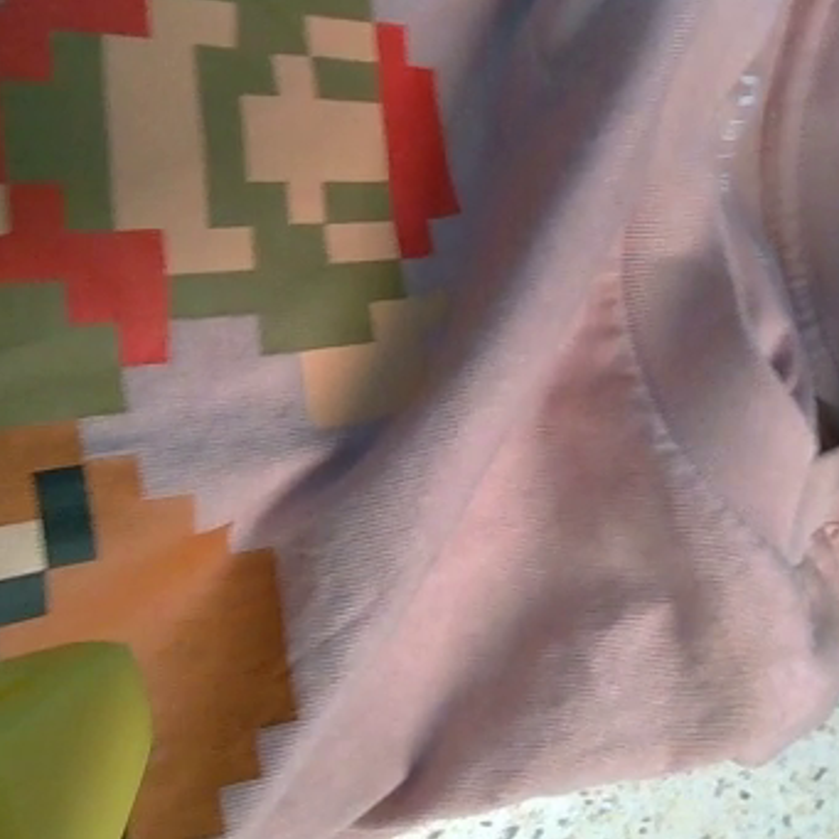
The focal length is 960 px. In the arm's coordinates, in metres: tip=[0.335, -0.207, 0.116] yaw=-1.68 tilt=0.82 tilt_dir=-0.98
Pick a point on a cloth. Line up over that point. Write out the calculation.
Cloth: pixel (572, 495)
Going straight down, the gripper lands at: (259, 566)
Offset right in the picture ≈ 0.064 m
Offset up in the picture ≈ 0.006 m
Picture right, in the arm's axes = (cos(yaw), sin(yaw)) = (cos(-1.68), sin(-1.68)) = (-0.109, -0.994)
Picture up, in the arm's axes = (-sin(yaw), cos(yaw)) = (0.994, -0.109)
Move = offset right * picture right + offset up * picture up = 0.064 * (-0.109, -0.994) + 0.006 * (0.994, -0.109) = (-0.001, -0.064) m
New position = tip + move = (0.335, -0.207) + (-0.001, -0.064) = (0.334, -0.271) m
Distance to move = sqrt((-0.001)^2 + (-0.064)^2) = 0.064 m
Lined up already (within 0.02 m)? 0.064 >= 0.02, so no
